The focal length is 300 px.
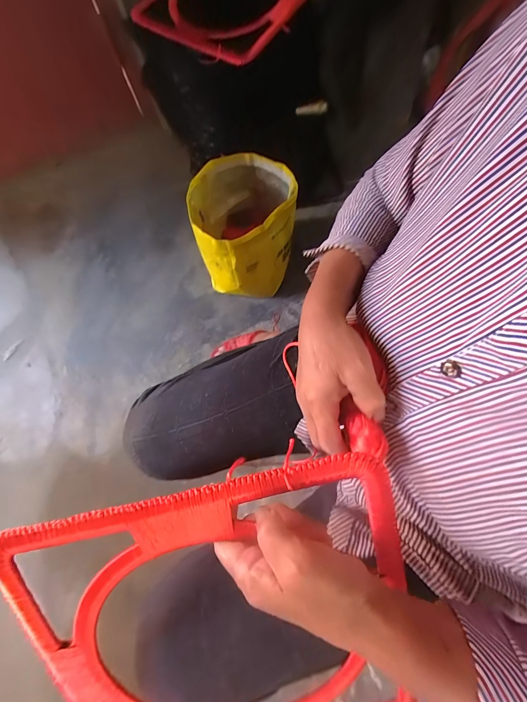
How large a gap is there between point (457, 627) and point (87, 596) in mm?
287

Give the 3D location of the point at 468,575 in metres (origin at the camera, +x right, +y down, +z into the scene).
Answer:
(0.193, 0.211, 0.287)

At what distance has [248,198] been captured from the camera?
2.577 ft

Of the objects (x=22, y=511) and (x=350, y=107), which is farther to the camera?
(x=350, y=107)

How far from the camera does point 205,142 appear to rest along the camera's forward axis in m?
0.75

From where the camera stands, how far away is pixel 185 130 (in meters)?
0.69

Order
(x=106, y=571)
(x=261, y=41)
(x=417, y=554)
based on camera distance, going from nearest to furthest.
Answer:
(x=106, y=571)
(x=417, y=554)
(x=261, y=41)

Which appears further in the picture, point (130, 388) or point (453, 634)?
point (130, 388)

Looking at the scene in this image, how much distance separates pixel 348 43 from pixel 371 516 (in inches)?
38.58

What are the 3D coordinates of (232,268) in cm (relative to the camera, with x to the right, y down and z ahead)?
(-7.1, -19.0, 70.3)

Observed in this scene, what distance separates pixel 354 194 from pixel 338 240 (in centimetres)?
9.0

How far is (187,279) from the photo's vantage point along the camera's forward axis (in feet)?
2.94

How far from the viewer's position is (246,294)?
82.3 centimetres

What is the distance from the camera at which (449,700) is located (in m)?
0.18

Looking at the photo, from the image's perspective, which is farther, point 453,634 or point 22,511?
point 22,511

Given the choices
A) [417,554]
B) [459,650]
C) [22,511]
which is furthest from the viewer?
[22,511]

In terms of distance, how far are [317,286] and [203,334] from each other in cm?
55.6

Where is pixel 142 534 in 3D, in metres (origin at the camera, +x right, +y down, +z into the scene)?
(-0.096, 0.146, 0.242)

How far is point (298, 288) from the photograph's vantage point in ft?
3.31

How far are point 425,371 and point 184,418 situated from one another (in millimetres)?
286

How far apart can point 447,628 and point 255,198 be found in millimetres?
842

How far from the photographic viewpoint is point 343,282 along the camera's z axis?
0.32m

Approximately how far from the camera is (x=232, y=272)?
2.373ft
